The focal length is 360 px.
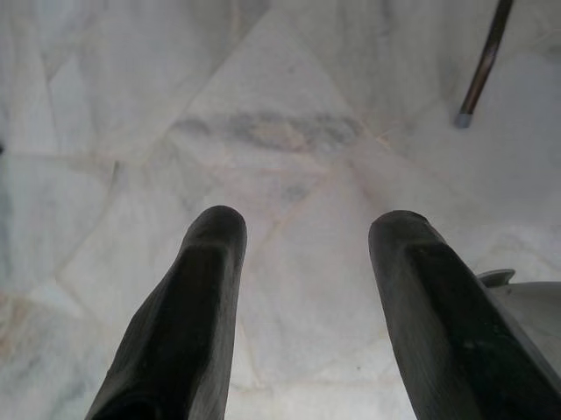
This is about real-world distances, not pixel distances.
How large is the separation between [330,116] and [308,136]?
54mm

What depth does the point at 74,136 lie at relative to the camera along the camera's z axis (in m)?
0.801

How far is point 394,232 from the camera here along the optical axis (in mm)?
87

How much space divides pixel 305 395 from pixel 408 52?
64.2 centimetres

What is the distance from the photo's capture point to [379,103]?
2.132ft

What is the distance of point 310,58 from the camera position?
0.688m

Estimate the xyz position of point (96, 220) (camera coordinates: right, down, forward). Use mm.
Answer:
(-393, 24, 759)

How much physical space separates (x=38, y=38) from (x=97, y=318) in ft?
2.209

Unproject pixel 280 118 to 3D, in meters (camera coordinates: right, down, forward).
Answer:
(-0.001, -0.174, 0.686)

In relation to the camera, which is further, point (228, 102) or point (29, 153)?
point (29, 153)

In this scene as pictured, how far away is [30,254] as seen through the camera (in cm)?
78.9

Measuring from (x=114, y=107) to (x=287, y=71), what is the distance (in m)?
0.395

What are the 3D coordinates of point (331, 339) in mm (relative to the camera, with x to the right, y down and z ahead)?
(88, 229, 625)

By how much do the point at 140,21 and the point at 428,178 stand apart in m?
0.714

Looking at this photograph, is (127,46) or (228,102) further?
(127,46)

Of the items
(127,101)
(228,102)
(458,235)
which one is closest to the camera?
(458,235)

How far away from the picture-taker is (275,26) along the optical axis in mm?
718

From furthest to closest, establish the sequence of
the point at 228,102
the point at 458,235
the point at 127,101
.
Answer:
the point at 127,101
the point at 228,102
the point at 458,235

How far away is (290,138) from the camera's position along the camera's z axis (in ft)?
2.221

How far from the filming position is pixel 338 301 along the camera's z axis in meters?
0.630

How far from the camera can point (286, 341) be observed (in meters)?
0.639

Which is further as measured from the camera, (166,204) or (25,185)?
(25,185)

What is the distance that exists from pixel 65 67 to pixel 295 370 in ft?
2.732
